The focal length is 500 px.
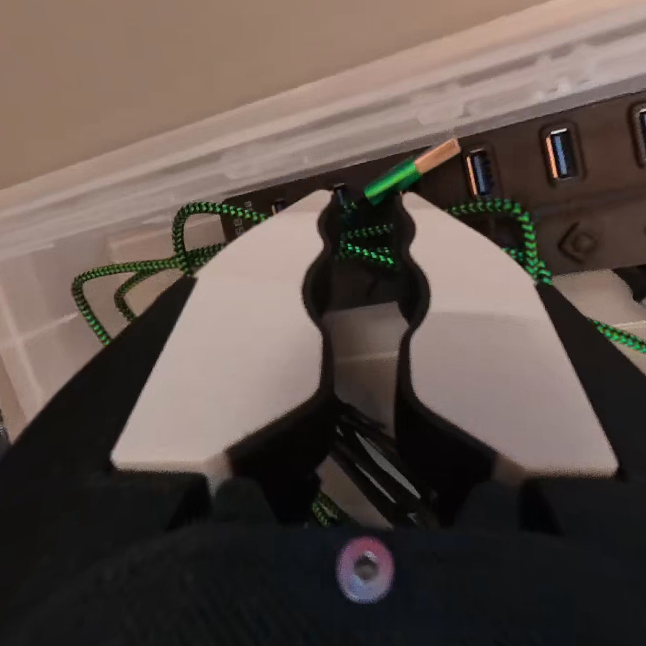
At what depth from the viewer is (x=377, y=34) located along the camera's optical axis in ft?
0.501

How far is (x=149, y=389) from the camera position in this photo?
8.0 cm

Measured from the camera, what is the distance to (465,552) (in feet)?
0.186

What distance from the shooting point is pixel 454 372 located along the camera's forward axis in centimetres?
7.9

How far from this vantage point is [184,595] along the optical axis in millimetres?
56

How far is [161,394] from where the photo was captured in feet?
0.259

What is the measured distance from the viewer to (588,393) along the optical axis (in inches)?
2.94

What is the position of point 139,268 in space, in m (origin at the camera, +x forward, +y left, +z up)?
(0.185, 0.065, 0.023)

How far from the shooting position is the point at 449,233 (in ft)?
0.349

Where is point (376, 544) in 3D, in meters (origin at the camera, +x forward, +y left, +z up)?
(0.058, -0.006, -0.022)

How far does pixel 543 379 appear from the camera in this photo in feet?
0.252
